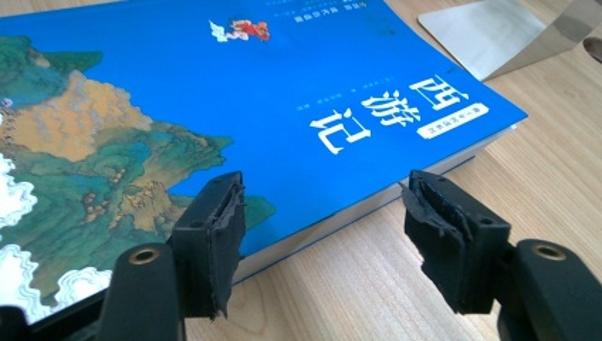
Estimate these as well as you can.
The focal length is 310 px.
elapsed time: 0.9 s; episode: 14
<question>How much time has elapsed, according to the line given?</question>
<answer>0.9 s</answer>
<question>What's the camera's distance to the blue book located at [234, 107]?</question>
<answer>~147 mm.</answer>
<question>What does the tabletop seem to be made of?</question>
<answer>It seems to be made of light-coloured wood or a wood-look laminate.</answer>
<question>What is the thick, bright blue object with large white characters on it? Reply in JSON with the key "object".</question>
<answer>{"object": "book"}</answer>
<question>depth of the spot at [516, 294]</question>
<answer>~66 mm.</answer>
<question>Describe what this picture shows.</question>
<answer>A thick blue book with white Chinese characters and a painted landscape on its cover lies on a pale wood-grain table, with two black gripper fingers in front of it and a metallic object behind.</answer>
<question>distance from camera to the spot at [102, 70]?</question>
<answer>~147 mm.</answer>
